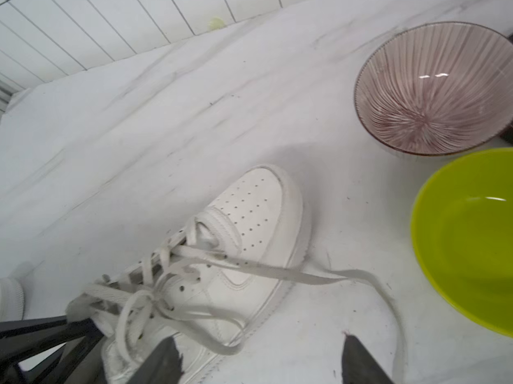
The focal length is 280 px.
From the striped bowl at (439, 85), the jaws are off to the left as seen in the photo.
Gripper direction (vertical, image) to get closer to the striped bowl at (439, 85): up.
